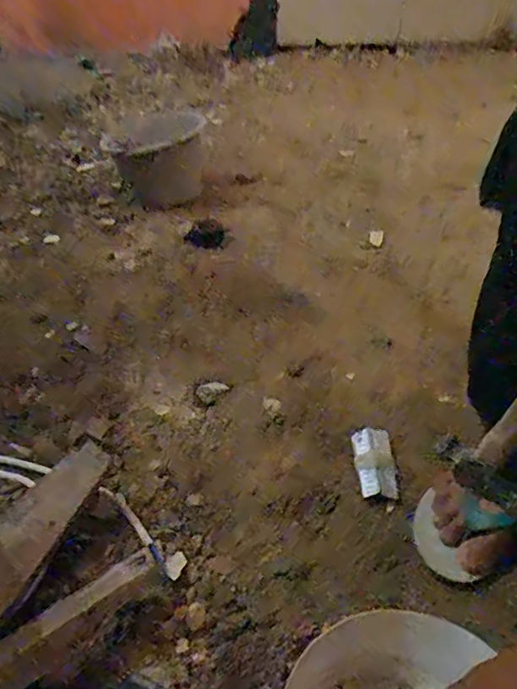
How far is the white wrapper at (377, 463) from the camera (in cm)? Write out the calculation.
Endpoints: (368, 427), (384, 498)
Real size ≈ 9.9 cm
Apparent size = √((384 − 368)² + (498 − 427)²) = 73 px
Focal length ≈ 510 px
Distance from the camera = focal length × real size ÷ apparent size = 510 × 9.9 ÷ 73 = 69.2 cm
